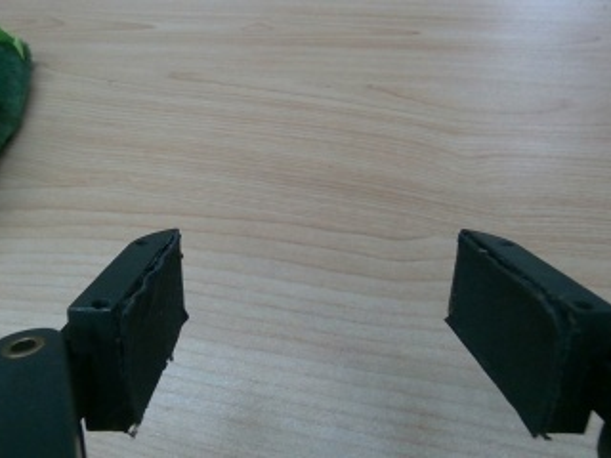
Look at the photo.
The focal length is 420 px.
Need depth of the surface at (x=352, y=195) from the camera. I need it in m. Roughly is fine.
Close to 0.18m.
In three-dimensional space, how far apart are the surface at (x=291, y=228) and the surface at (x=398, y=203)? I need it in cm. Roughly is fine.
Looks like 5cm.
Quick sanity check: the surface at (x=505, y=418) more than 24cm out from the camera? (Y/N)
N
